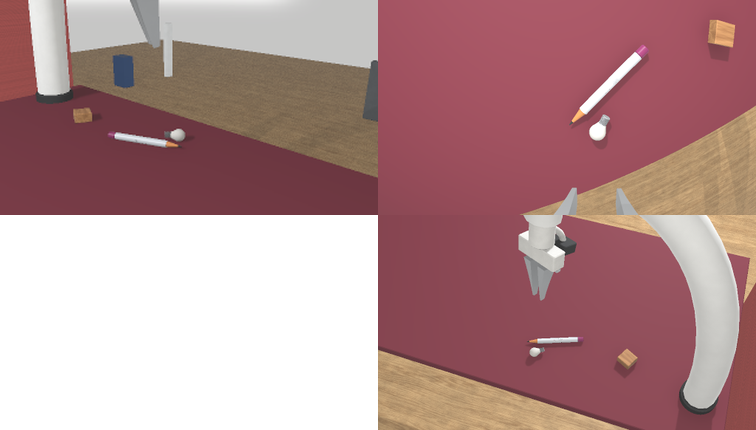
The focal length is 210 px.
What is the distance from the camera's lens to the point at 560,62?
10.49 inches

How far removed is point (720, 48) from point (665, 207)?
1446 mm

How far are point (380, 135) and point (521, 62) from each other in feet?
1.229

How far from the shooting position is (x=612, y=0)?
234 millimetres

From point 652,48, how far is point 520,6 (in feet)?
0.601

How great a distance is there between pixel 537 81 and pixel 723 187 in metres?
1.766

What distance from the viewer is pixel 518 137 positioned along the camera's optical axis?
307mm

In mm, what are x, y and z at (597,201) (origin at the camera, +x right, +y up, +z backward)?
(196, -625, -1269)

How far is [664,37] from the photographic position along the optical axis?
0.810ft

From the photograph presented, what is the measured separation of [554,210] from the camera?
1.310 meters

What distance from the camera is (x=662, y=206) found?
1.293 m

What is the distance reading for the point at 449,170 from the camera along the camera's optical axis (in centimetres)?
33.9

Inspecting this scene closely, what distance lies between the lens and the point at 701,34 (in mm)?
240

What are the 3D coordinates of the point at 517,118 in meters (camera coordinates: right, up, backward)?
(-0.072, -0.016, -0.296)

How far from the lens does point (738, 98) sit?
269 mm

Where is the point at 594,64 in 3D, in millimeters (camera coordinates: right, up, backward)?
(36, 57, -265)
